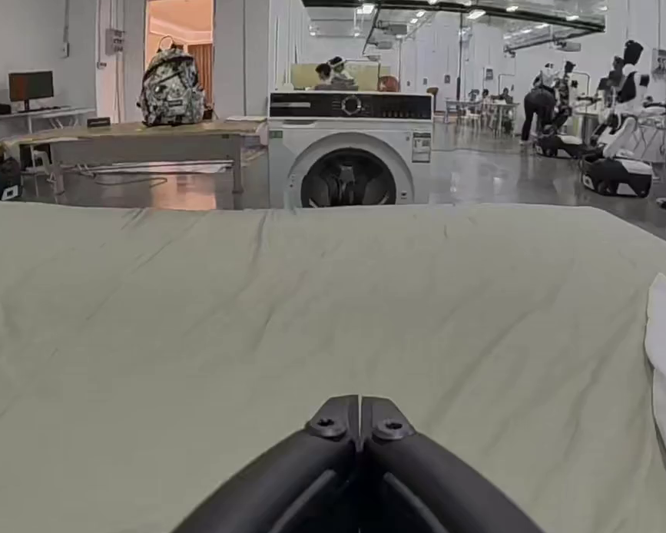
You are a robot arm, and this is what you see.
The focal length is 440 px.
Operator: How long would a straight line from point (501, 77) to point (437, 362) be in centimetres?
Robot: around 742 cm
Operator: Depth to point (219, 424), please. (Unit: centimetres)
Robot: around 37 cm
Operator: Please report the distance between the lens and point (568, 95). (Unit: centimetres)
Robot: around 565 cm
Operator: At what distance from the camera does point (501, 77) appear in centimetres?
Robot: around 653 cm
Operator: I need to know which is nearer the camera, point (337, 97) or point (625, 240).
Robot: point (625, 240)
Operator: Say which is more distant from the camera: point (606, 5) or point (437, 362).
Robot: point (606, 5)
